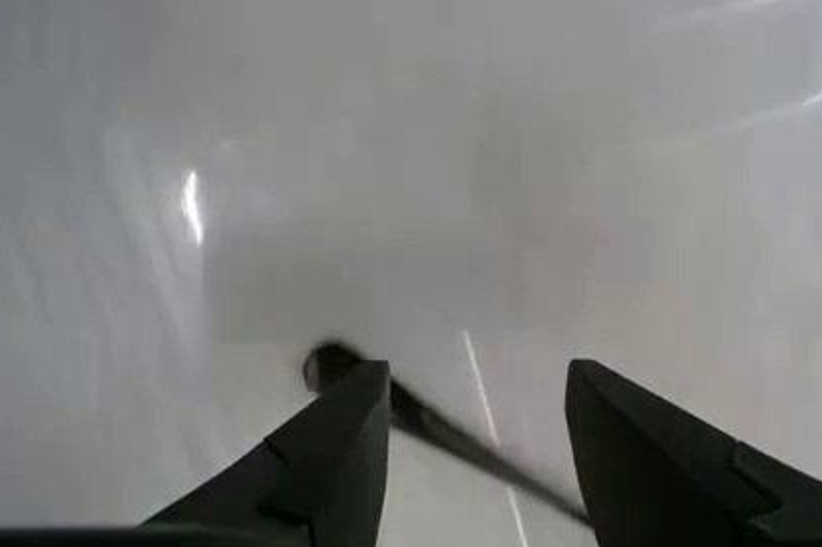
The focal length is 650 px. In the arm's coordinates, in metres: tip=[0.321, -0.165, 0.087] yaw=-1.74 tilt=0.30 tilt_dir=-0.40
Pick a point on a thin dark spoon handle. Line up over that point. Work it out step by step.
Thin dark spoon handle: at (456, 442)
Going straight down, the gripper lands at: (449, 328)
Offset right in the image ~ 0.002 m
Offset up in the image ~ -0.036 m
Image right, in the arm's axes = (cos(yaw), sin(yaw)) = (cos(-1.74), sin(-1.74)) = (-0.168, -0.986)
Image up, in the arm's axes = (-sin(yaw), cos(yaw)) = (0.986, -0.168)
Move = offset right * image right + offset up * image up = 0.002 * (-0.168, -0.986) + (-0.036) * (0.986, -0.168) = (-0.036, 0.004) m
Goal = tip + move = (0.321, -0.165) + (-0.036, 0.004) = (0.285, -0.161) m
Distance to move = sqrt((-0.036)**2 + 0.004**2) = 0.036 m
Lined up before moving (within 0.02 m)? 0.036 >= 0.02, so no
